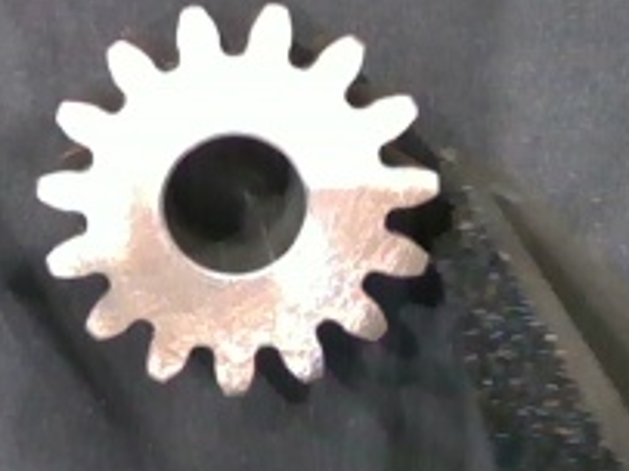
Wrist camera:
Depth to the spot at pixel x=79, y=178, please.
~11.0 cm
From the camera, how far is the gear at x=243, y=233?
~13.0 cm
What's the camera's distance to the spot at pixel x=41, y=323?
~13.1 cm
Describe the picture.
A shiny metal gear with a round central hole lies on a dark grey surface, with a speckled dark strip and a brownish edge at the lower right.
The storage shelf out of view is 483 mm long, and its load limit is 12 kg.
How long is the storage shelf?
483 mm
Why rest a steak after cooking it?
Resting helps the meat keep more of its juices when it is cut.
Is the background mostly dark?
Yes, mostly dark grey.
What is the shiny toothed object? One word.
Gear
